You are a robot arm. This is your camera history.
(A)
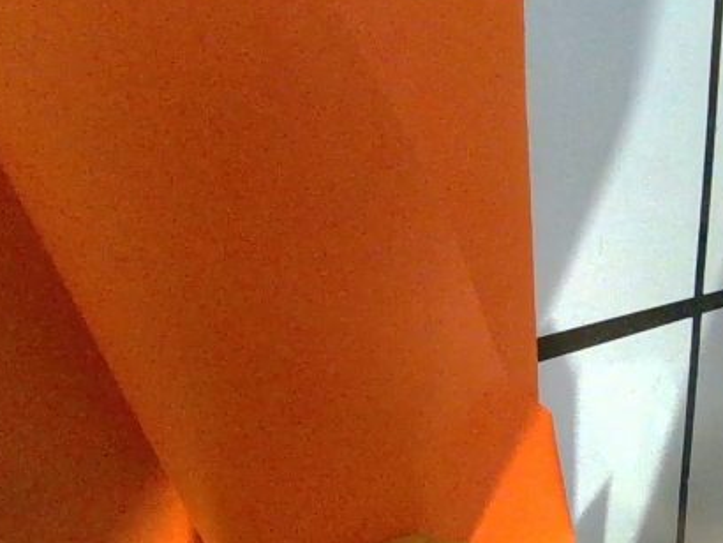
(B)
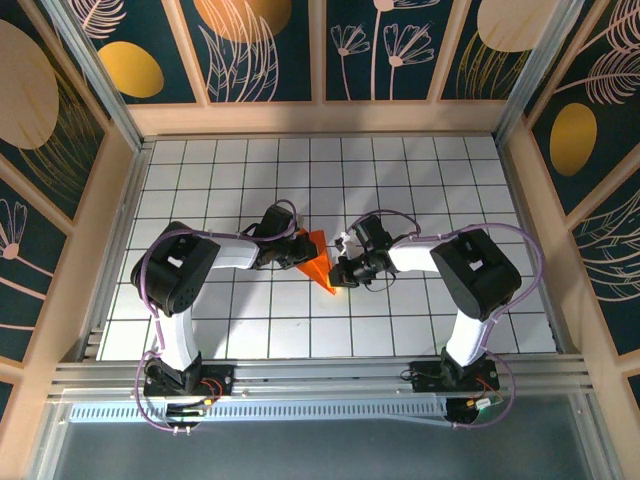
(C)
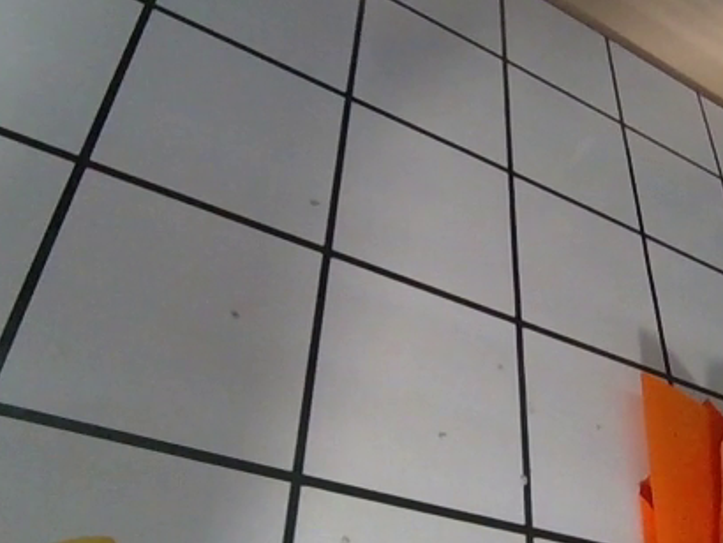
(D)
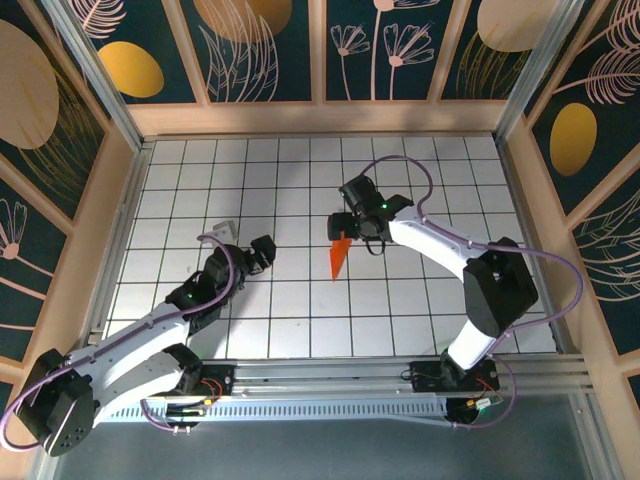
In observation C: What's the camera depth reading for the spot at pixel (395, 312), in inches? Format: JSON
{"answer_in": 11.7}
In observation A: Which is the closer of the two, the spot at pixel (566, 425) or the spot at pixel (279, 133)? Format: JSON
{"answer": "spot at pixel (279, 133)"}
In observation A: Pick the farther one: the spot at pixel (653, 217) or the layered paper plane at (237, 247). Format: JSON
{"answer": "spot at pixel (653, 217)"}
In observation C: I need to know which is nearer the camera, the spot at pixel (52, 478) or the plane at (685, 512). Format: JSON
{"answer": "spot at pixel (52, 478)"}
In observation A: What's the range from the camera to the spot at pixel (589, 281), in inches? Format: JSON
{"answer_in": 4.4}
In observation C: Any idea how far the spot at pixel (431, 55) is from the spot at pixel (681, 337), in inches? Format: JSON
{"answer_in": 8.5}
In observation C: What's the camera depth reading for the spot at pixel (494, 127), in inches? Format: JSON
{"answer_in": 15.9}
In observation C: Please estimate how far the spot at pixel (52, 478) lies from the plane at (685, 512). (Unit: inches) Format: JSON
{"answer_in": 10.3}
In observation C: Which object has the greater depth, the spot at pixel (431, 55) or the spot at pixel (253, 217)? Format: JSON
{"answer": "spot at pixel (431, 55)"}
